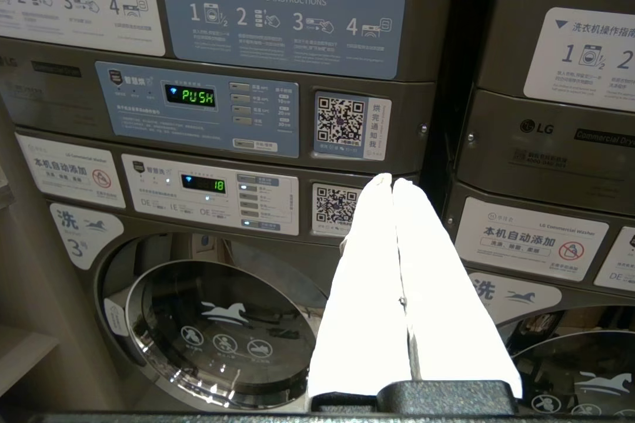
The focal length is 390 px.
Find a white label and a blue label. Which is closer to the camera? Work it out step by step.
White label: pixel (522, 239), depth ≈ 55.8 cm
Blue label: pixel (334, 37), depth ≈ 46.0 cm
Compare the depths: 46.0 < 55.8
Closer: blue label
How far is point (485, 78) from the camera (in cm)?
47.3
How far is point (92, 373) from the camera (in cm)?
98.3
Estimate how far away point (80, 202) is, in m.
0.658
